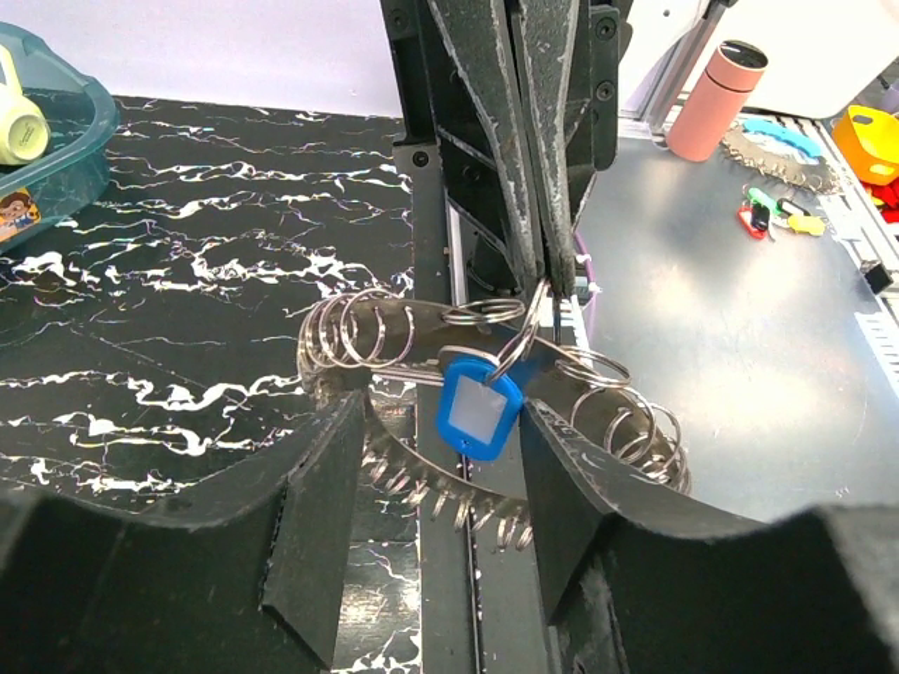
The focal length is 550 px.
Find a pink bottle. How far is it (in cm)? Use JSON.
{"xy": [735, 69], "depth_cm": 62.5}
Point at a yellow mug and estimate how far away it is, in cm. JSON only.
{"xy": [23, 125], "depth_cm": 52.7}
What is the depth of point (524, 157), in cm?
13.2
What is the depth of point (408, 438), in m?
0.466
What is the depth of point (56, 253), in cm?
51.3
